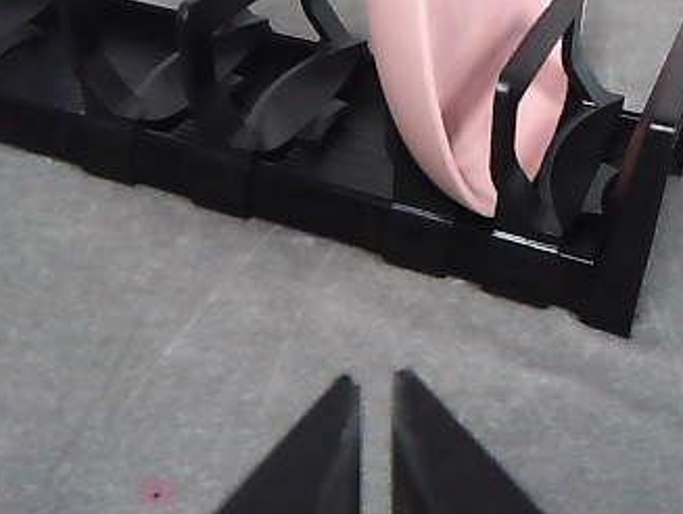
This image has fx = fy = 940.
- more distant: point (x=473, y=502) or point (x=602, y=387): point (x=602, y=387)
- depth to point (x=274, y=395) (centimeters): 28.5
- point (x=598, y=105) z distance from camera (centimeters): 37.1
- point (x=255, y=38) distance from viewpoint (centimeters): 42.4
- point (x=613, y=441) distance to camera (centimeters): 27.2
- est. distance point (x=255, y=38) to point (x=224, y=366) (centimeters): 18.6
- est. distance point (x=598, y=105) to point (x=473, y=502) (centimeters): 30.5
